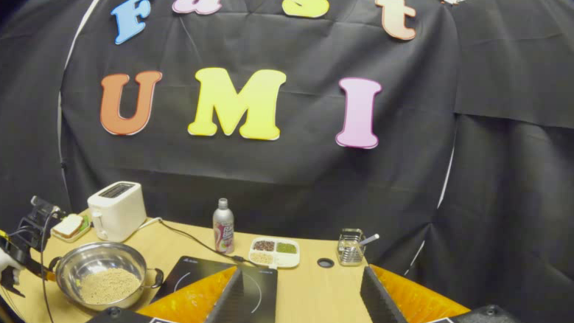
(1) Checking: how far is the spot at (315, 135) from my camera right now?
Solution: approx. 0.893 m
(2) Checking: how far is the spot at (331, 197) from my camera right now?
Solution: approx. 0.914 m
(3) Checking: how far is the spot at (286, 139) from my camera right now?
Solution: approx. 0.900 m
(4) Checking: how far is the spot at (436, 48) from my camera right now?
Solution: approx. 0.824 m
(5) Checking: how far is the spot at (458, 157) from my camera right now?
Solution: approx. 0.794 m
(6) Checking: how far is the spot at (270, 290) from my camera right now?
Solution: approx. 0.479 m
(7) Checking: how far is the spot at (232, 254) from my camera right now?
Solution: approx. 0.690 m
